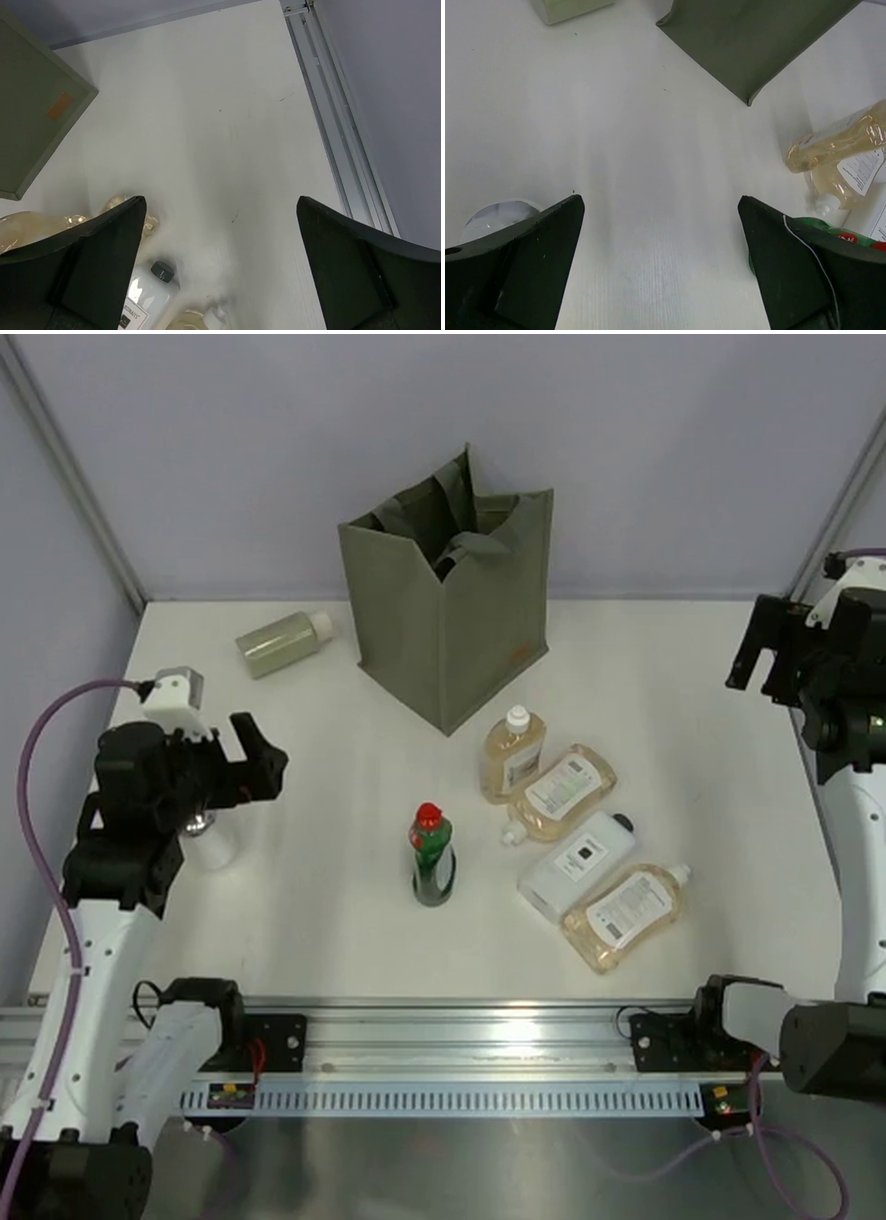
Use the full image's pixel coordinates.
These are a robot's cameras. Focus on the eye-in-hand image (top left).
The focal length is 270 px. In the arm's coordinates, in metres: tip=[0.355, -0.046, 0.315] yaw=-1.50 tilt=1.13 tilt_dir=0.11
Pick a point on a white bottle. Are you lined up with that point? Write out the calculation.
White bottle: pixel (148, 302)
Spot straight below the gripper: (238, 226)
Offset right in the image ≈ -0.130 m
Offset up in the image ≈ -0.108 m
Image right, in the arm's axes = (cos(yaw), sin(yaw)) = (cos(-1.50), sin(-1.50)) = (0.071, -0.997)
Image up, in the arm's axes = (-sin(yaw), cos(yaw)) = (0.997, 0.071)
Move = offset right × image right + offset up × image up = -0.130 × (0.071, -0.997) + (-0.108) × (0.997, 0.071) = (-0.117, 0.122) m
New position = tip + move = (0.355, -0.046) + (-0.117, 0.122) = (0.238, 0.076) m
Length of the move = √((-0.117)² + 0.122²) = 0.169 m
Lined up (within 0.02 m)? 0.169 ≥ 0.02, so no
